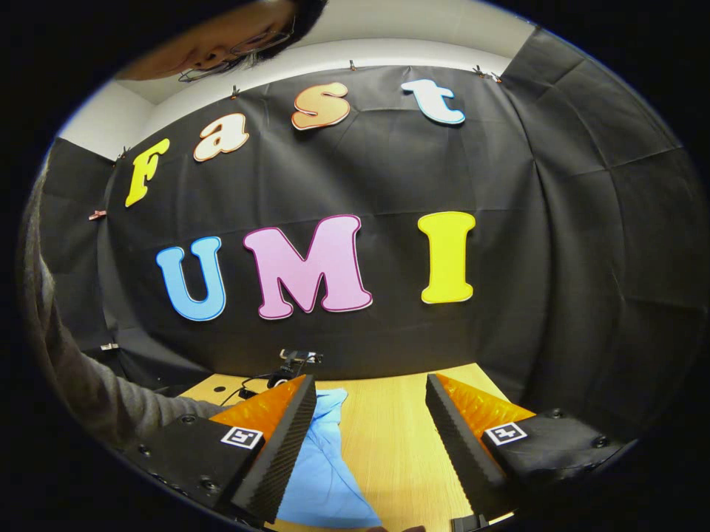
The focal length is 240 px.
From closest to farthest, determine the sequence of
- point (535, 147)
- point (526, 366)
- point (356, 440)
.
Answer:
1. point (356, 440)
2. point (535, 147)
3. point (526, 366)

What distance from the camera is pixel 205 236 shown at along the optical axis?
674mm

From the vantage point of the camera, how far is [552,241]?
0.554 m

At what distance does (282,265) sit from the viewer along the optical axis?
2.245ft

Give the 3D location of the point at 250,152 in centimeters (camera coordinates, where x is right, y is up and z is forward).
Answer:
(-35.2, 42.8, 65.0)

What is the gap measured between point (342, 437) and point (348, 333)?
361 millimetres

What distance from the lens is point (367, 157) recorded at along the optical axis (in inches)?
24.70

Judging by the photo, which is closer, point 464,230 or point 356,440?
point 356,440

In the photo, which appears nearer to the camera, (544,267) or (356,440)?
(356,440)

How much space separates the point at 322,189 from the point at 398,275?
36.1cm

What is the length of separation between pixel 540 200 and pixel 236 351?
121.6 cm

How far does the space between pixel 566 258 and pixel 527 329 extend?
0.304 m

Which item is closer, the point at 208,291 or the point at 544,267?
the point at 544,267

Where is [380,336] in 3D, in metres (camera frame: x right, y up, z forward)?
(0.078, -0.250, 0.706)

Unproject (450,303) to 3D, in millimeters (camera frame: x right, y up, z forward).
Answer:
(293, -129, 675)

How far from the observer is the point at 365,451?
0.366 meters

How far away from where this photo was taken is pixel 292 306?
701mm

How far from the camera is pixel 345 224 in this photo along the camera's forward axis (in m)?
0.663

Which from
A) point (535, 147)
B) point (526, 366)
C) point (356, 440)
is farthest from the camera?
point (526, 366)

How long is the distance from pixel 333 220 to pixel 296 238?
0.125 metres

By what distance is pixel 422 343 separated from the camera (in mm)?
703

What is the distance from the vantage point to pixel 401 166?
626mm

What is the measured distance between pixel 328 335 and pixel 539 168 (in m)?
0.939
